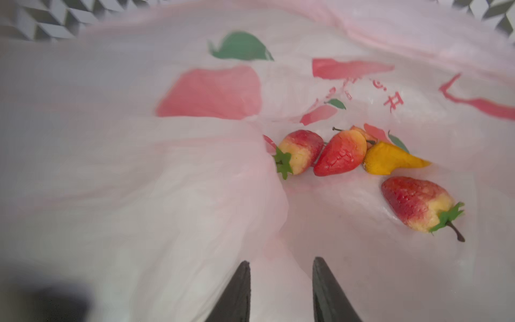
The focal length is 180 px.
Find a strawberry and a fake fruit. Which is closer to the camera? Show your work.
Strawberry: at (299, 149), depth ≈ 23.2 cm
Fake fruit: at (421, 202), depth ≈ 19.5 cm
Depths: 19.5 < 23.2
Closer: fake fruit
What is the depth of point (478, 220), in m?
0.213
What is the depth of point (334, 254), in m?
0.211
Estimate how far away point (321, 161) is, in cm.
23.7
